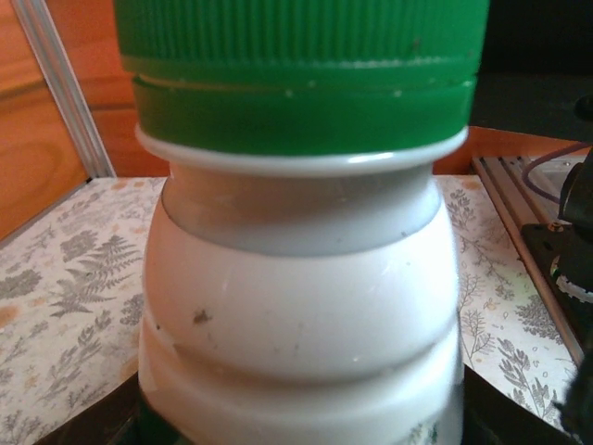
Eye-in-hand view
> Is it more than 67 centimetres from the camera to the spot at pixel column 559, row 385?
no
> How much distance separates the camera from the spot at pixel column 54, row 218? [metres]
about 0.592 metres
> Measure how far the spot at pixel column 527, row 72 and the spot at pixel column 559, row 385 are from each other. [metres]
about 0.290 metres
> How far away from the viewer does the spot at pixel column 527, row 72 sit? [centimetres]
about 9.8 centimetres
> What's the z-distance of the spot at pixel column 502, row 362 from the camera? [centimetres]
about 30.4 centimetres
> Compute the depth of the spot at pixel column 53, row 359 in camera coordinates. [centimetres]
about 35.2 centimetres
